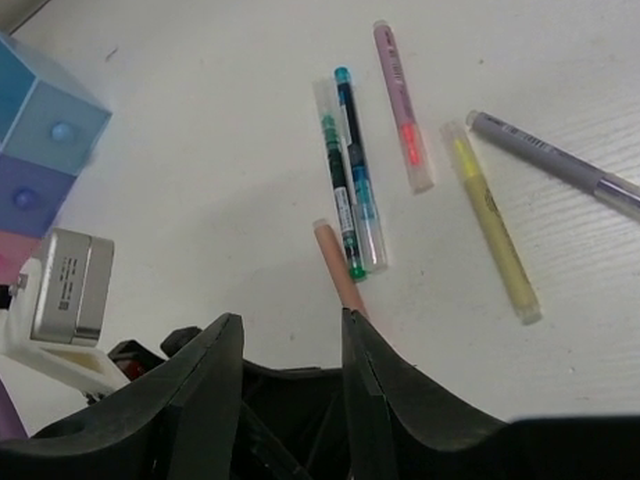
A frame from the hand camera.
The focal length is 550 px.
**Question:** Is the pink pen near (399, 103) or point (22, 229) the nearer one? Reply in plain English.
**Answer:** The pink pen near (399, 103), by the look of it.

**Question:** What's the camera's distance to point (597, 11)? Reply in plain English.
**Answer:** Around 29.3 cm.

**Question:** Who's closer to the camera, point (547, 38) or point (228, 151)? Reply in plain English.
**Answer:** It looks like point (547, 38) is nearer.

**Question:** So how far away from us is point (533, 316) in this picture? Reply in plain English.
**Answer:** Its depth is about 27.6 cm.

